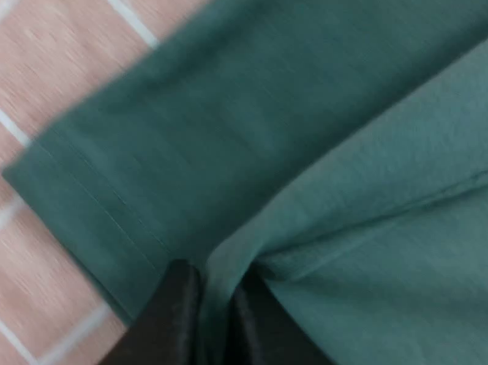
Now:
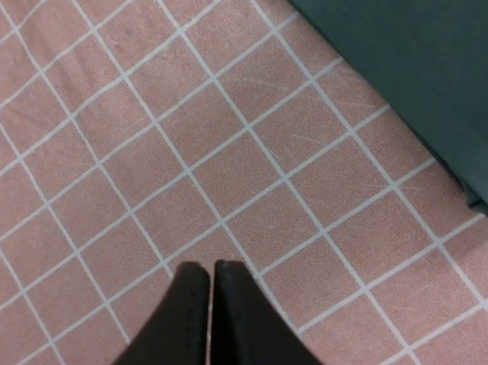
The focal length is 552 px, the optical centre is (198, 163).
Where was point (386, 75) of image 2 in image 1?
out of view
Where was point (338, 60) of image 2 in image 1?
out of view
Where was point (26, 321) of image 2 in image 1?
out of view
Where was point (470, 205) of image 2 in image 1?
out of view
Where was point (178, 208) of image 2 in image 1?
out of view
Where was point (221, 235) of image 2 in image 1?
out of view
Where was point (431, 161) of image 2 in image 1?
out of view
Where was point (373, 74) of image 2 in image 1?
out of view
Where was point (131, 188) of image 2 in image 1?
out of view
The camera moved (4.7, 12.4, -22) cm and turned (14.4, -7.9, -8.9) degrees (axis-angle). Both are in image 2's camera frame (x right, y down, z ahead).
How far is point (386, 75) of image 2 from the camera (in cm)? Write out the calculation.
Match in image 1: out of view, so can't triangulate
Estimated depth ≈ 31.9 cm
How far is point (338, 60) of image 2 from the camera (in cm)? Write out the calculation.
Match in image 1: out of view, so can't triangulate
Estimated depth ≈ 33.3 cm
